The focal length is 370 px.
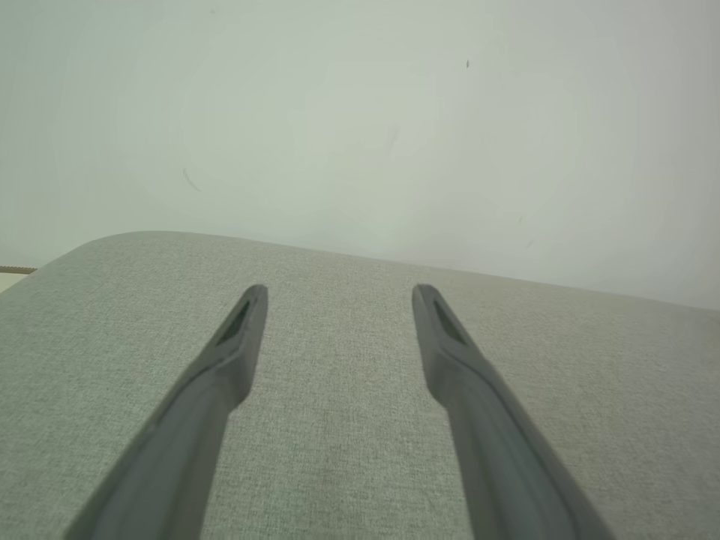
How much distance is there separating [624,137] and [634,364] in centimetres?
38.4

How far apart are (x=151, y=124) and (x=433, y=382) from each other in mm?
587

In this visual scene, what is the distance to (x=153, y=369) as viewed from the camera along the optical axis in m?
0.229

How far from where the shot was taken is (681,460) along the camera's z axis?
23.8cm

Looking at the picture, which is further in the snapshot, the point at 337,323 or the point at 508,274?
the point at 508,274

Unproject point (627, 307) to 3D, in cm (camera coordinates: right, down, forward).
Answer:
(31.2, 4.3, 44.6)

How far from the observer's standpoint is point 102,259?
344 millimetres

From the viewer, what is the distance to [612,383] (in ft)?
0.962

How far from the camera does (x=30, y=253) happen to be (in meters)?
0.586

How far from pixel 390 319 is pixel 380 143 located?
1.036 feet

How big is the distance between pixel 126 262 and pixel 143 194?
266mm

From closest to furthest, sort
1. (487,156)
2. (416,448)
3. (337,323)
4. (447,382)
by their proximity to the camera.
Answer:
(447,382) → (416,448) → (337,323) → (487,156)

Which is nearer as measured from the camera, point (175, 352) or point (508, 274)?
point (175, 352)

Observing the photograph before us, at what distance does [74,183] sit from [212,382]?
0.650 metres

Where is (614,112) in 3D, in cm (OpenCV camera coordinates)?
(36.2, -22.4, 53.1)

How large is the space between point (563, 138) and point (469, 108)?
14.7 centimetres

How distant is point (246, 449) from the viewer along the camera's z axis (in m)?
0.193

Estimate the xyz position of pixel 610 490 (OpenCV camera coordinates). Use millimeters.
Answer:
(140, 123, 212)

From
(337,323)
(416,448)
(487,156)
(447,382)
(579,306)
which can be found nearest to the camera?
(447,382)

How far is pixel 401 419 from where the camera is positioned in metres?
0.226

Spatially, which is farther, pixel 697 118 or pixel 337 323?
pixel 697 118

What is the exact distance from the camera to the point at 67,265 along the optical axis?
33.5 cm

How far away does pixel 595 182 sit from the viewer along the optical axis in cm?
57.2
